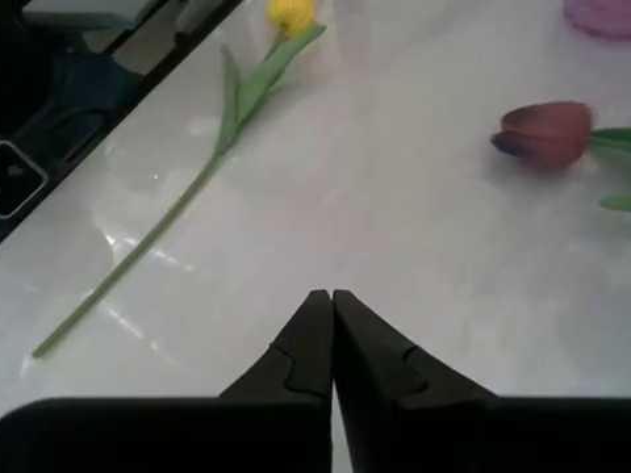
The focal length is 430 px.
<question>So how far away from us is the surface at <193, 392> in this picture? (in cm) Just the number.</question>
<answer>21.7</answer>
<question>Report the depth value at the surface at <232, 361>. (in cm) Just the number.</question>
<answer>22.2</answer>
<question>Ranking the surface at <82, 137> and the surface at <184, 334> by distance from the camera, which comes out farther?</question>
<answer>surface at <82, 137></answer>
